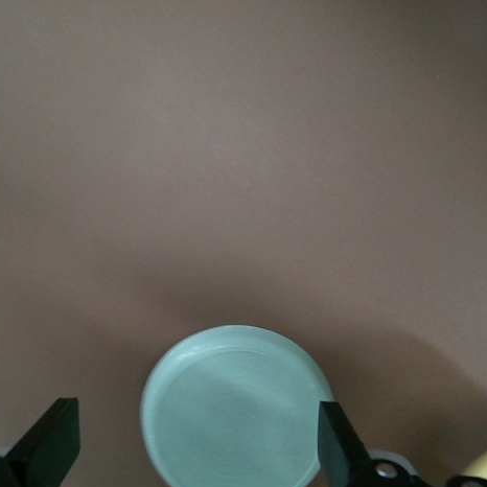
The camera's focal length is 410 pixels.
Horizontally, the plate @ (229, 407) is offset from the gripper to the right.
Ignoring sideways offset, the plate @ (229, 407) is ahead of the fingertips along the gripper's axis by 19.2 centimeters.
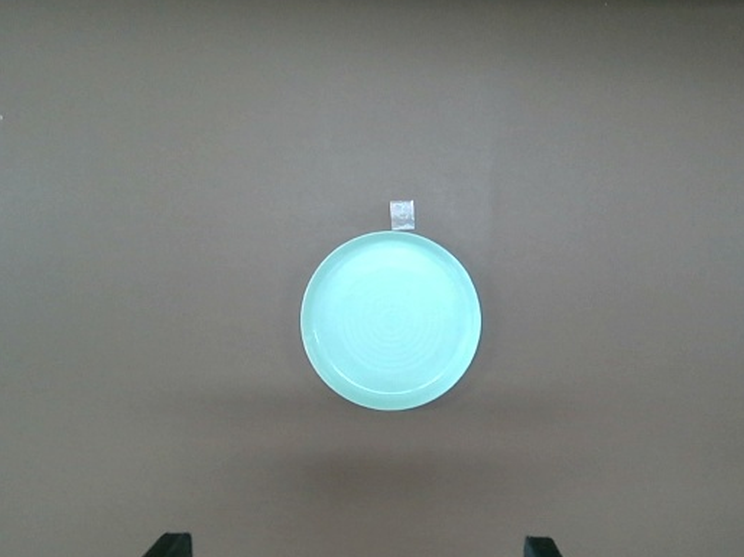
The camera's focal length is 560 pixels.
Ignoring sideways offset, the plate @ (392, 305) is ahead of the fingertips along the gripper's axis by 43.5 centimeters.
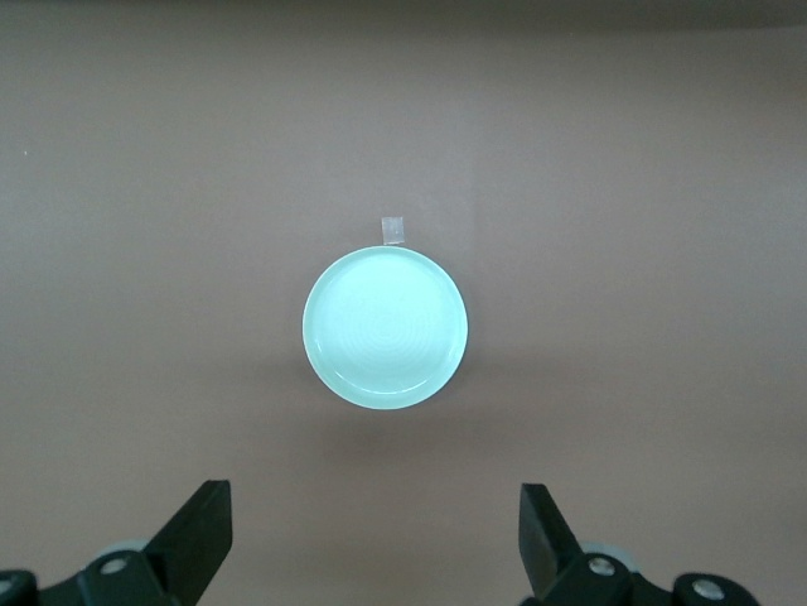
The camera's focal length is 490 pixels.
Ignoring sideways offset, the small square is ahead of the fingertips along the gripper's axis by 40.9 centimeters.
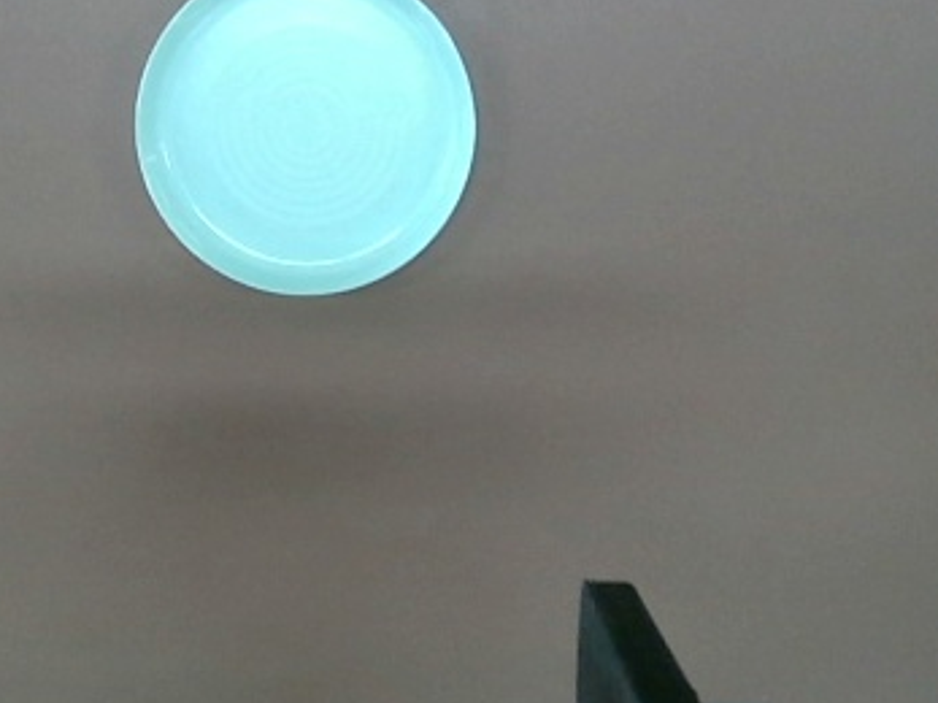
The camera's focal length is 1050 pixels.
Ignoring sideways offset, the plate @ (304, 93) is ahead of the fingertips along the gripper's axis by 43.3 centimeters.
